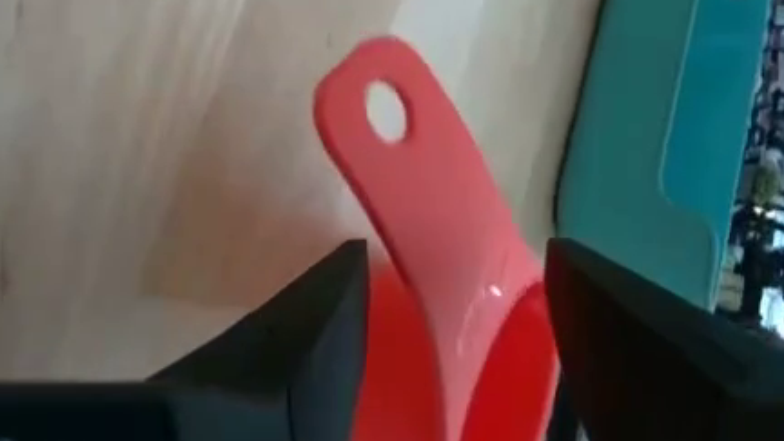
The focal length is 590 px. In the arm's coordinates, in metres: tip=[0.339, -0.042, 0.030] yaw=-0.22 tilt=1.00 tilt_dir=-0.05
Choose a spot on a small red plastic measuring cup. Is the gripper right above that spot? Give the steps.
Small red plastic measuring cup: at (461, 356)
Where the gripper would land: (454, 260)
Error right in the image ≈ -0.002 m
Error up in the image ≈ -0.018 m
Image right, in the arm's axes = (cos(yaw), sin(yaw)) = (cos(-0.22), sin(-0.22)) = (0.976, -0.218)
Image up, in the arm's axes = (-sin(yaw), cos(yaw)) = (0.218, 0.976)
Move = error right · image right + error up · image up = -0.002 · (0.976, -0.218) + (-0.018) · (0.218, 0.976) = (-0.006, -0.017) m
Target = tip + move = (0.339, -0.042) + (-0.006, -0.017) = (0.333, -0.059) m
Length of the move = √((-0.006)² + (-0.017)²) = 0.018 m
Lined up (within 0.02 m)? 0.018 < 0.02, so yes
